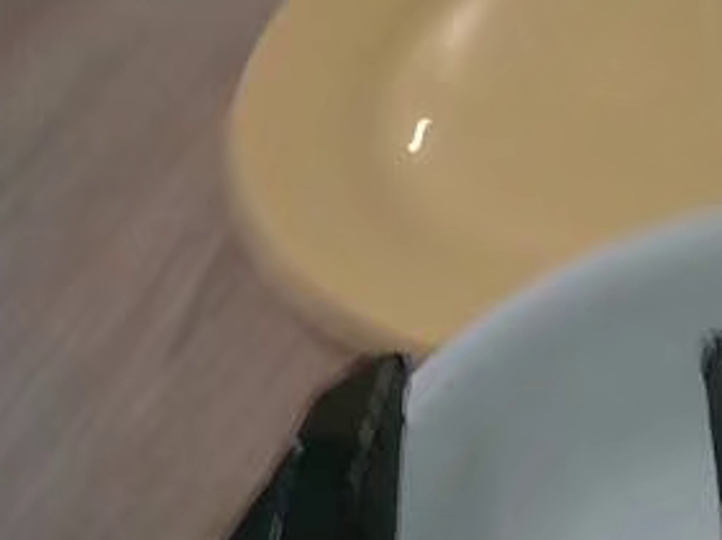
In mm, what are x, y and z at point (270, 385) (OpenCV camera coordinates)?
(-20, 26, 243)

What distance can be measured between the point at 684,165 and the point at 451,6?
95 millimetres

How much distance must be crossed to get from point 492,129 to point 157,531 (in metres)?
0.125

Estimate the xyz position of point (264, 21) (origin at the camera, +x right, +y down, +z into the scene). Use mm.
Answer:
(-32, -85, 357)

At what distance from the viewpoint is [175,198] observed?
1.002 feet

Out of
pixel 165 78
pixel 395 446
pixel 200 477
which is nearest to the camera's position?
pixel 395 446

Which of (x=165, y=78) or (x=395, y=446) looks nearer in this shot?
(x=395, y=446)

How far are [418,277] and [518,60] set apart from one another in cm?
7.6

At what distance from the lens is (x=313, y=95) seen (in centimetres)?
28.9

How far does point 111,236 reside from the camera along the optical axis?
30.5cm

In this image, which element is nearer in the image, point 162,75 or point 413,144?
point 413,144

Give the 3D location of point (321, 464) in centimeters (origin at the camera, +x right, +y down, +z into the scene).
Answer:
(-0.3, 1.6, 8.5)

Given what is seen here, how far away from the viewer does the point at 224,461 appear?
233mm

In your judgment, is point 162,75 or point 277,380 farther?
point 162,75

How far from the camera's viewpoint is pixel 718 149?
9.12 inches

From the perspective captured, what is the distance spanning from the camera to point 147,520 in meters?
0.230

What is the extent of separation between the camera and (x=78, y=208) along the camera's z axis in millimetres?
320

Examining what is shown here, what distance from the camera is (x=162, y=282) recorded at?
281 mm

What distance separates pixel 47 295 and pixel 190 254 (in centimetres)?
4.3

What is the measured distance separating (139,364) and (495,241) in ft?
0.306

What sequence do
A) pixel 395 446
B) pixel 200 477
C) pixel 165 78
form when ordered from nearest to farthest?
pixel 395 446
pixel 200 477
pixel 165 78

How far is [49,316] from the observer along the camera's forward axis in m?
0.290

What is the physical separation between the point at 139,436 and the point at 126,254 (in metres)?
0.066
